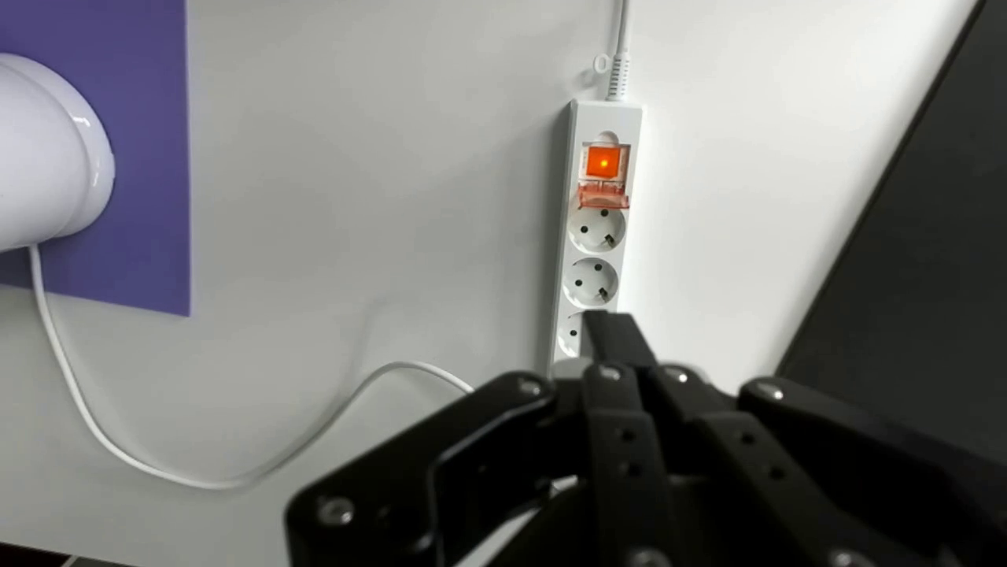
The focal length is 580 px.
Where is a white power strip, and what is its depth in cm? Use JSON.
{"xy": [606, 120], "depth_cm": 38.1}
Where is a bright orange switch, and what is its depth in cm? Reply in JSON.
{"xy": [603, 156], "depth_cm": 39.4}
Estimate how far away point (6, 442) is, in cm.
53.9
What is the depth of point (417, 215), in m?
0.449
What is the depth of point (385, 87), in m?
0.416
